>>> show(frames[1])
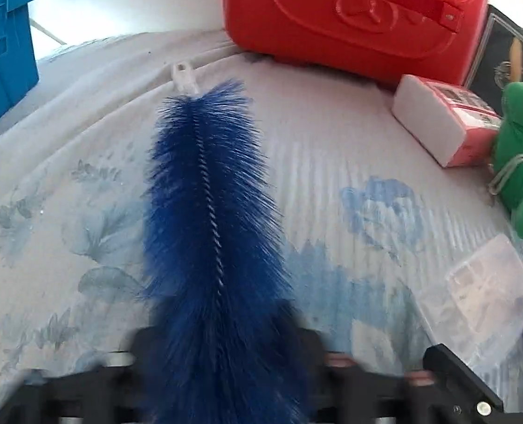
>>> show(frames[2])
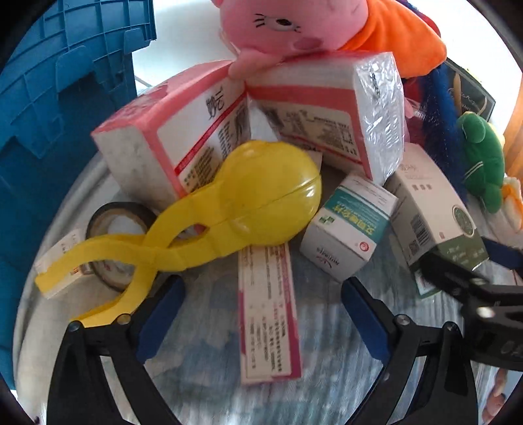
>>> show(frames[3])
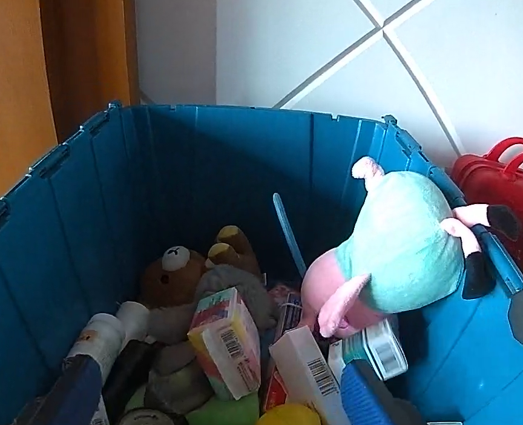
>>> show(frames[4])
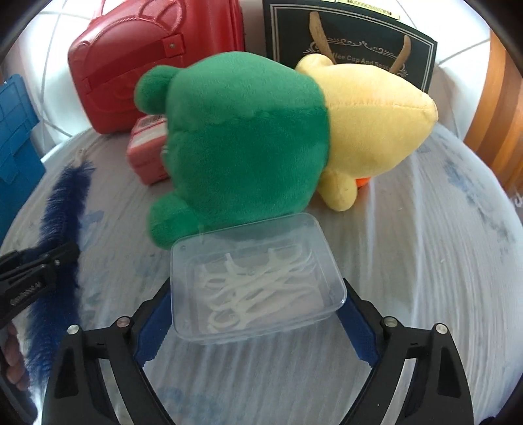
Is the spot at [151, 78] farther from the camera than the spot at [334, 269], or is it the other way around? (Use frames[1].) spot at [151, 78]
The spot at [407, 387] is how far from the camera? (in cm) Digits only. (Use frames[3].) 31.3
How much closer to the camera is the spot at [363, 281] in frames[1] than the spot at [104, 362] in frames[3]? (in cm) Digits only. 17.9
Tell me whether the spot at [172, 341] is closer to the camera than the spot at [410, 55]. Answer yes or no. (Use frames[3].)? yes
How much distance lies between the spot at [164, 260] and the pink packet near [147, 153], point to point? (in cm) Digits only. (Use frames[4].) 9.7
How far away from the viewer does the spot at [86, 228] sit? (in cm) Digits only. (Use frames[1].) 13.4
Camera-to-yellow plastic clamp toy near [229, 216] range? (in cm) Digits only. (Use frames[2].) 9.3
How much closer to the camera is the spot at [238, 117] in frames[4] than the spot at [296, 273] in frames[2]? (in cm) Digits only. 3.9
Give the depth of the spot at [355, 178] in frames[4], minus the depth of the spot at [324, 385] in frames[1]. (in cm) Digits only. 4.9
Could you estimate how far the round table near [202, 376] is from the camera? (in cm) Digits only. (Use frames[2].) 8.3
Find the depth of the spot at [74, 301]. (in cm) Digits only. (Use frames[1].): 10.9
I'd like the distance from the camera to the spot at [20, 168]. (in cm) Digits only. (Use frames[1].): 15.3
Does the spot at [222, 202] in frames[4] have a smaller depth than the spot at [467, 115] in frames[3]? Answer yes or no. yes
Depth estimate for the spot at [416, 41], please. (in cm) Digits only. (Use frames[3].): 60.3
